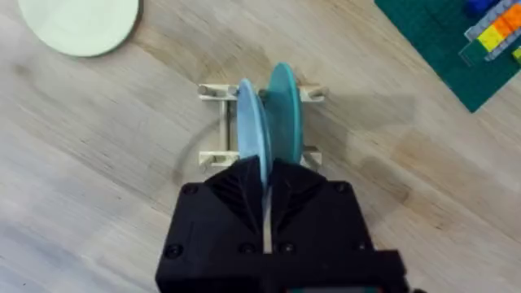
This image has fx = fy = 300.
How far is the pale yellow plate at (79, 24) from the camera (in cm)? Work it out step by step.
Real span ~ 10.1 cm
Edges: (29, 28), (134, 28)
Apparent span = 134 - 29 = 105 px
Distance from the camera = focal length * real span / apparent span = 300 * 10.1 / 105 = 28.9 cm
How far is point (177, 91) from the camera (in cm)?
31.0
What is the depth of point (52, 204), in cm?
31.9
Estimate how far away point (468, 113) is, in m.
0.323
